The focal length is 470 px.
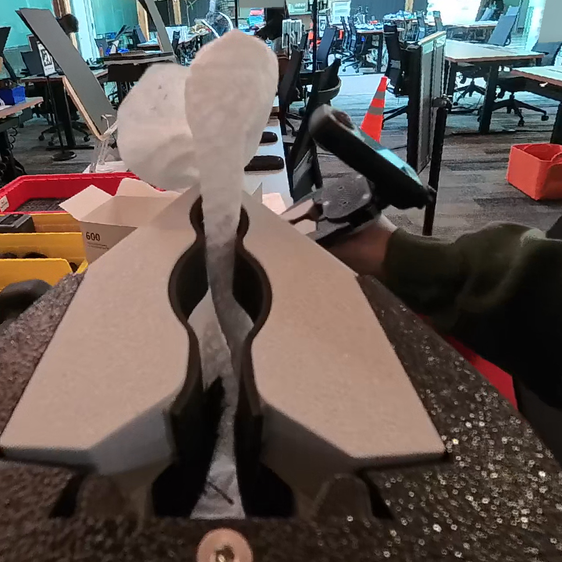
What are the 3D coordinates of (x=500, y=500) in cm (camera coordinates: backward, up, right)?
(-6.6, -2.7, 2.6)

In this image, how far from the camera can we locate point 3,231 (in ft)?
2.827

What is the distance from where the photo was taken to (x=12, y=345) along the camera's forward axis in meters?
0.076

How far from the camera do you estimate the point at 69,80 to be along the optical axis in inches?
53.35

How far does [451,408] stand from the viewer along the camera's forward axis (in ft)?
0.250

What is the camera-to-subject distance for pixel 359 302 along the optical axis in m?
0.093

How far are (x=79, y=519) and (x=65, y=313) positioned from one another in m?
0.038

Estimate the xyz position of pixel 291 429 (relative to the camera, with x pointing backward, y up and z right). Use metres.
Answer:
(-0.071, -0.021, 0.001)

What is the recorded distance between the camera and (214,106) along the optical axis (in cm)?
10.2

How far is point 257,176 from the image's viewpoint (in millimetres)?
1546

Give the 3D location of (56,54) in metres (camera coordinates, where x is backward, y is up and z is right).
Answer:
(-1.346, 0.726, -0.724)

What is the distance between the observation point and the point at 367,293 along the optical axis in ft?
0.314

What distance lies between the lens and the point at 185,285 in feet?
0.321
